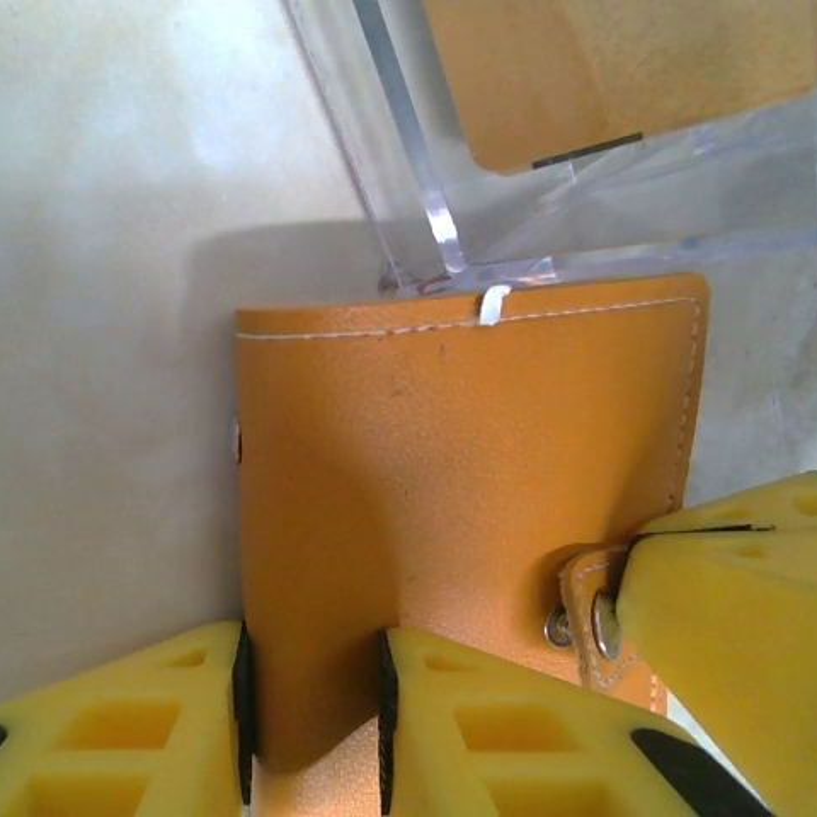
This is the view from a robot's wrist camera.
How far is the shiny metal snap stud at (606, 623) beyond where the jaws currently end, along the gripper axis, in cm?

~0.8 cm

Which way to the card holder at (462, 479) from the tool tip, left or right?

right

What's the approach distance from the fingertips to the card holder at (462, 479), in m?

~0.006 m

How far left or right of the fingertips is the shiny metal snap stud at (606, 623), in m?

right: 0.044 m

